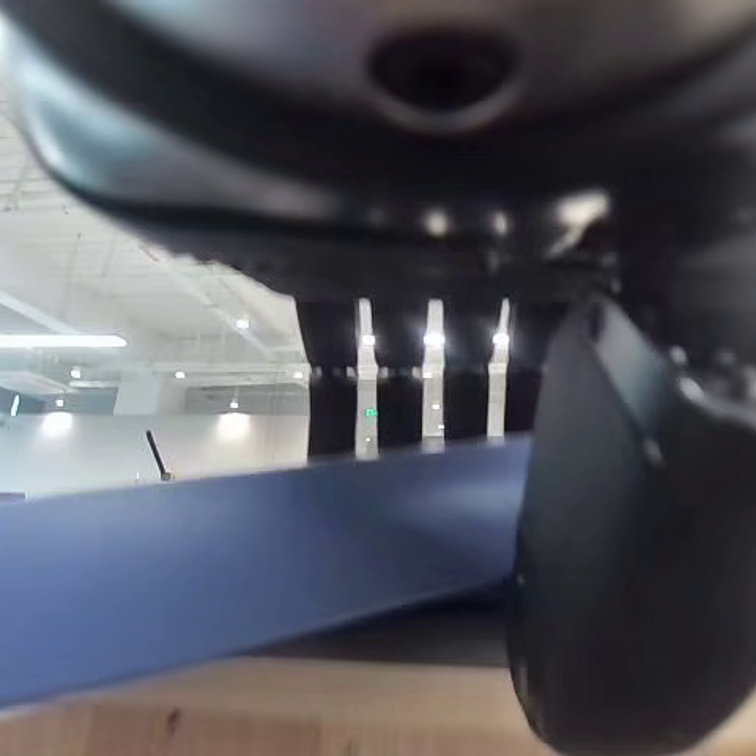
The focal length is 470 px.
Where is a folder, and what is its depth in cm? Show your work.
Pixel: (214, 567)
Endpoints: (199, 479), (222, 655)
Size in the image = √((222 − 199)² + (655 − 479)²) = 177 px
Actual size ≈ 2.6 cm
Distance = focal length × actual size ÷ size in the image = 470 × 2.6 ÷ 177 = 6.9 cm
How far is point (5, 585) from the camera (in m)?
0.064
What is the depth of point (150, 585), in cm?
6.8
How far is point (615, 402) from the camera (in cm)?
4.7
